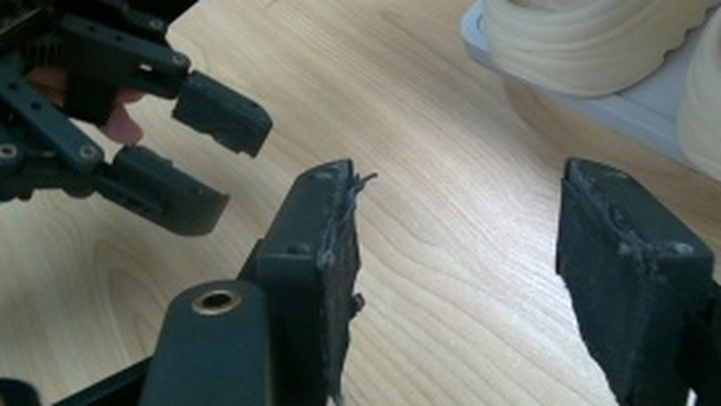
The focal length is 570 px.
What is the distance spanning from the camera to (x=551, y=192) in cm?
24.9

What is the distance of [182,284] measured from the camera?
1.014ft

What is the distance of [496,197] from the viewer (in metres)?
0.259

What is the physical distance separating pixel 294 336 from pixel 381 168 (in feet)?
0.728

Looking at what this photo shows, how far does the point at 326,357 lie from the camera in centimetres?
7.7

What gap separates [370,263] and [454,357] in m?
0.061

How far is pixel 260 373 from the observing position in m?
0.060

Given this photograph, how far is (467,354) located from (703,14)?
0.600 feet

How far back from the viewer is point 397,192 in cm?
28.3

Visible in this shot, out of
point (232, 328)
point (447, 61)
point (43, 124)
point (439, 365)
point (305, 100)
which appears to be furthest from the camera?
point (305, 100)

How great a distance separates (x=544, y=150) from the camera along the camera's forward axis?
262 millimetres

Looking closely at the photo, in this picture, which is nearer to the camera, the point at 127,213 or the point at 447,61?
the point at 447,61

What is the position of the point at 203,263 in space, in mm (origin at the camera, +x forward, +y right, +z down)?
(310, -82, 31)

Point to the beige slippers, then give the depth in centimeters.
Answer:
(596,32), 21.9 centimeters

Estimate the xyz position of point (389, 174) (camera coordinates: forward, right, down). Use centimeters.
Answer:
(29.1, 1.5, -1.5)

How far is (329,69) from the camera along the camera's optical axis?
352mm

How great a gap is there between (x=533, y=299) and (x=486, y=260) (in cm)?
2.7

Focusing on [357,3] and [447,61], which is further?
[357,3]
